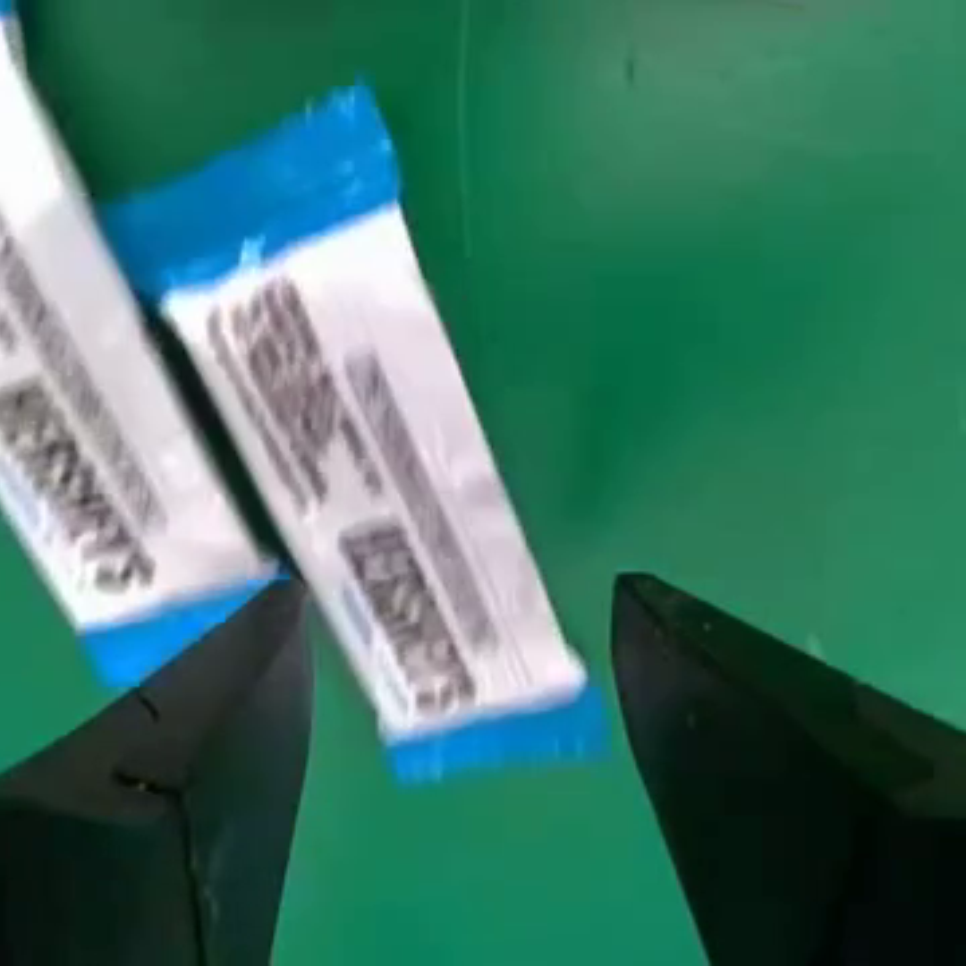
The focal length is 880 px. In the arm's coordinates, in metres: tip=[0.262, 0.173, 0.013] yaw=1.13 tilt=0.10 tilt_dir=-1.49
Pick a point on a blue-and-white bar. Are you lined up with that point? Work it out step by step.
Blue-and-white bar: at (352, 548)
Spot straight below the gripper: (459, 594)
Gap right in the picture ~ -0.014 m
Gap up in the picture ~ 0.007 m
Picture right, in the arm's axes = (cos(yaw), sin(yaw)) = (cos(1.13), sin(1.13)) = (0.427, 0.904)
Picture up, in the arm's axes = (-sin(yaw), cos(yaw)) = (-0.904, 0.427)
Move = gap right * picture right + gap up * picture up = -0.014 * (0.427, 0.904) + 0.007 * (-0.904, 0.427) = (-0.012, -0.010) m
Target = tip + move = (0.262, 0.173) + (-0.012, -0.010) = (0.250, 0.163) m
Length of the move = sqrt((-0.012)**2 + (-0.010)**2) = 0.016 m
Lined up (within 0.02 m)? 0.016 < 0.02, so yes
